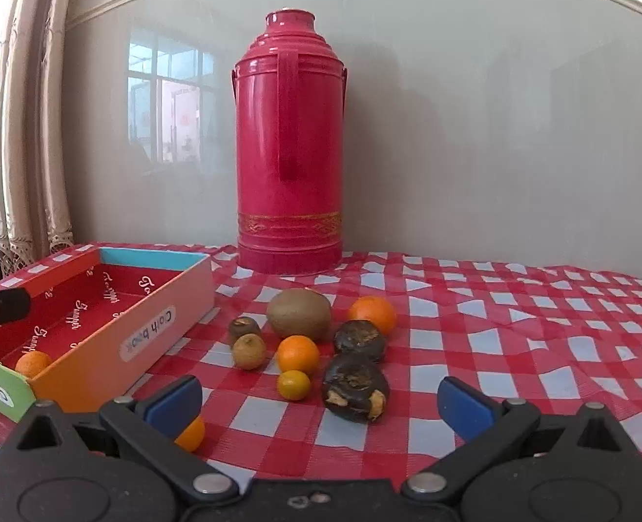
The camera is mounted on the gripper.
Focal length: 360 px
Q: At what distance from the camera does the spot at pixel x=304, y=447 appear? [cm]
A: The spot at pixel x=304, y=447 sits about 19.1 centimeters away.
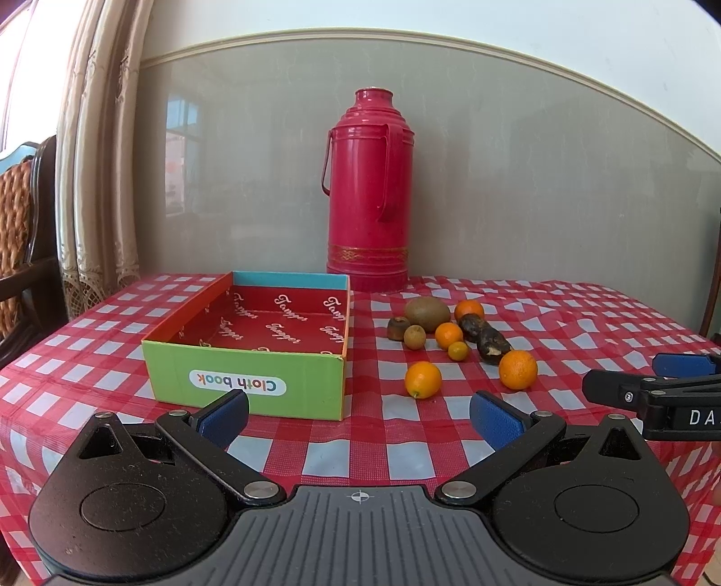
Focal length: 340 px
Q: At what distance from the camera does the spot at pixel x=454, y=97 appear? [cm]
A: The spot at pixel x=454, y=97 sits about 59.2 centimeters away.
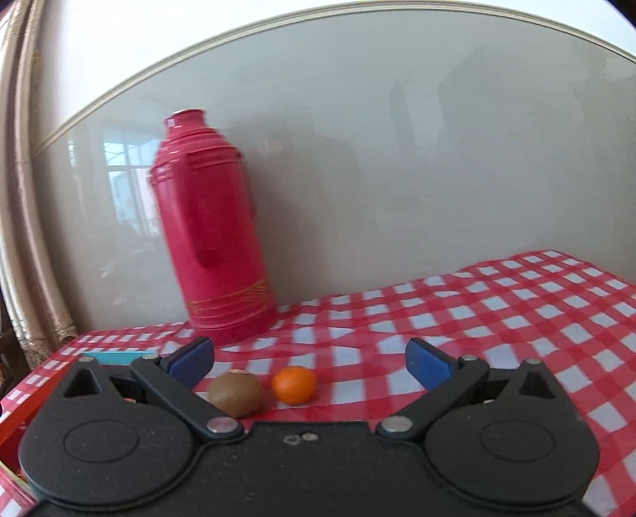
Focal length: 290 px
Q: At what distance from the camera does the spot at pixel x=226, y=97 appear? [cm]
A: The spot at pixel x=226, y=97 sits about 46.9 centimeters away.
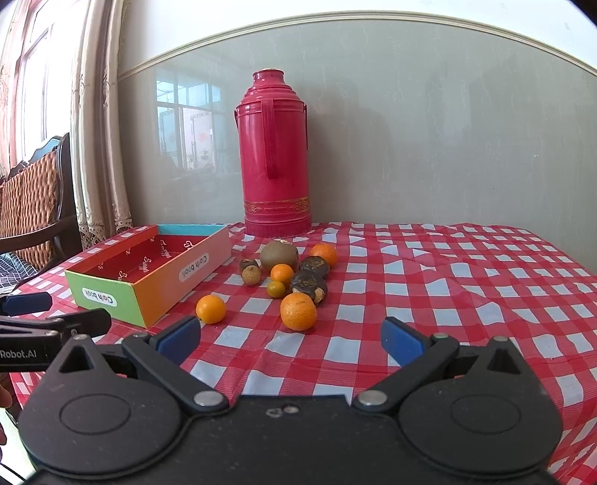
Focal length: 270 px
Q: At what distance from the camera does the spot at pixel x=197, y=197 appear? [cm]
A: The spot at pixel x=197, y=197 sits about 75.8 centimeters away.
